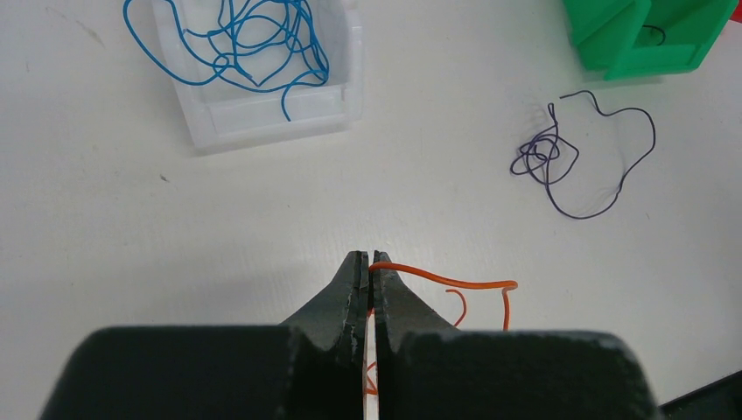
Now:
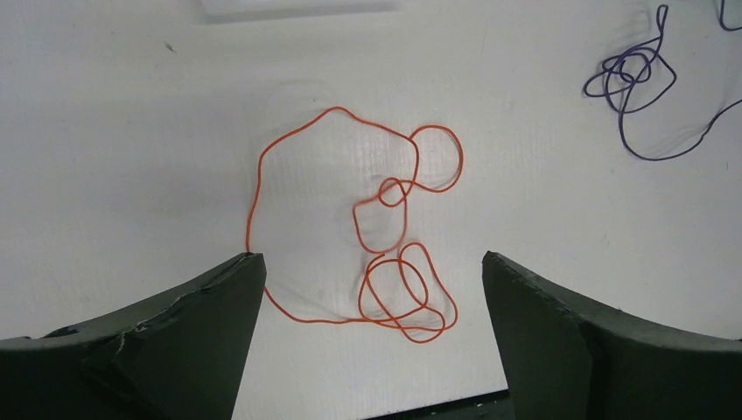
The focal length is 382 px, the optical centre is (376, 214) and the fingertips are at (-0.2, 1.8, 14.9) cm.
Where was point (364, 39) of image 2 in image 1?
[324, 154]
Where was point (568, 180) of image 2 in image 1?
[519, 245]
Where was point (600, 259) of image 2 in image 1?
[568, 313]
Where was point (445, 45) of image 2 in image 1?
[391, 150]
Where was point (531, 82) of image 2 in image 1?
[467, 169]
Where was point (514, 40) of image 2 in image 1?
[445, 140]
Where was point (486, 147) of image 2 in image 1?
[441, 226]
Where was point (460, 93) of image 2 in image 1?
[410, 185]
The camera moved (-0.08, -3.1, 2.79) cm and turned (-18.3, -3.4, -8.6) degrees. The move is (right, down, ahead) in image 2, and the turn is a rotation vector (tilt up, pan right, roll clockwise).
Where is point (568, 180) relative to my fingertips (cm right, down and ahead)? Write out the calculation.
Same point in image 1: (519, 245)
Lens distortion: small
With the camera's turn undone = (519, 245) rotated by (18.3, 3.4, 8.6) degrees = (551, 145)
Parallax in y = 145 - 180 = -35 px
Pixels from centre = 145 - 214 = -69 px
Depth = (focal length * move down - pixels from centre * move ahead) / parallax = (382 * (-3.1) - (-69) * 2.79) / (-35) = (-1184.2 - (-192.51)) / (-35) = -991.69 / (-35) = 28.3 cm
Right of the camera = (x - centre x) * depth / focal length = (568 - 376) * 28.3 / 382 = 14.2 cm
Down from the camera = (y - centre y) * depth / focal length = (180 - 214) * 28.3 / 382 = -2.5 cm
From the fingertips = (right, down, depth) - fingertips = (14.2, -2.5, 28.3) - (-0.2, 1.8, 14.9) = (14.4, -4.3, 13.4) cm
Between the fingers? no
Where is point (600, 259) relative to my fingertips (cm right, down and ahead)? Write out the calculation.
Same point in image 1: (568, 313)
Lens distortion: small
With the camera's turn undone = (568, 313) rotated by (18.3, 3.4, 8.6) degrees = (581, 219)
Parallax in y = 219 - 259 = -40 px
Pixels from centre = 219 - 214 = 5 px
Depth = (focal length * move down - pixels from centre * move ahead) / parallax = (382 * (-3.1) - 5 * 2.79) / (-40) = (-1184.2 - 13.95) / (-40) = -1198.15 / (-40) = 30.0 cm
Right of the camera: about 17.8 cm
Down from the camera: about 3.6 cm
From the fingertips = (right, down, depth) - fingertips = (17.8, 3.6, 30.0) - (-0.2, 1.8, 14.9) = (18.0, 1.8, 15.1) cm
Between the fingers? no
